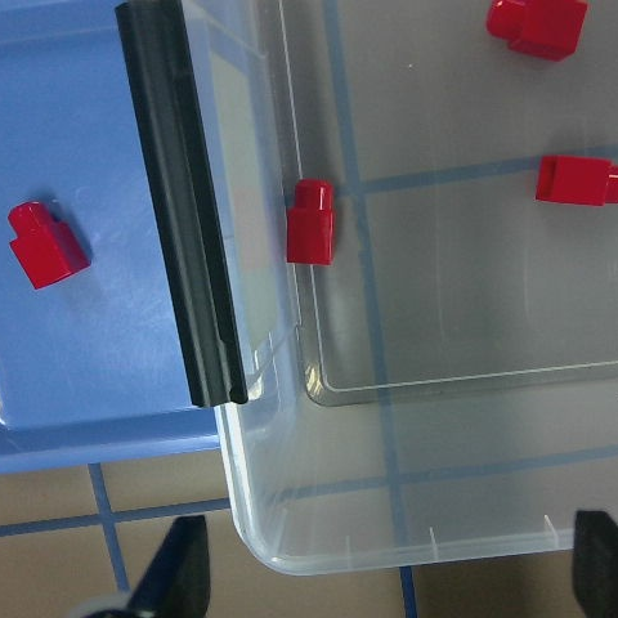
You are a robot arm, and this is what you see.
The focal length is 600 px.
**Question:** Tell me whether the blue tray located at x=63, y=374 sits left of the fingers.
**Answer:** yep

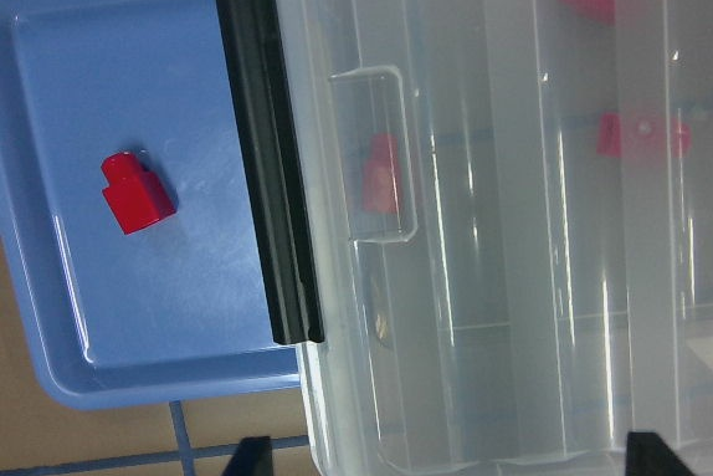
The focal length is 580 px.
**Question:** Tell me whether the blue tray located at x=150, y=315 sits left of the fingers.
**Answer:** yep

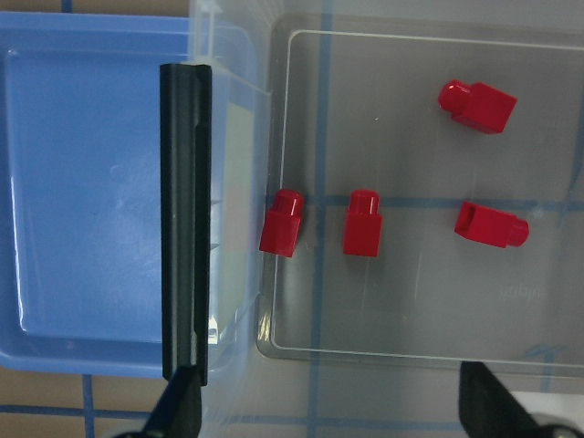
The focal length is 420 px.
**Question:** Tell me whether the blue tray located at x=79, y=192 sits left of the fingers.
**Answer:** yep

